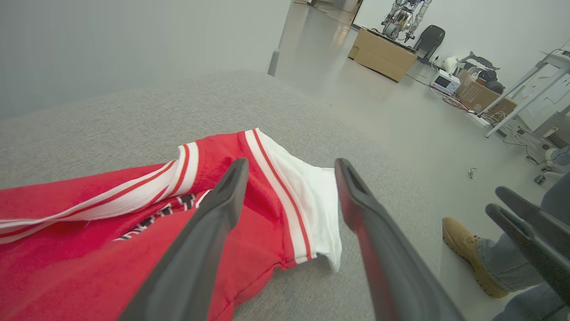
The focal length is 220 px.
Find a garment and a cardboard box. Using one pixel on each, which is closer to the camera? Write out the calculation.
Garment: at (90, 228), depth ~ 14.8 cm
Cardboard box: at (375, 51), depth ~ 224.3 cm
Depths: 14.8 < 224.3
Closer to the camera: garment
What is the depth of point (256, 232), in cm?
16.5
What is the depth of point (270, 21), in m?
0.857
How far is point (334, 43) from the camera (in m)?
2.713
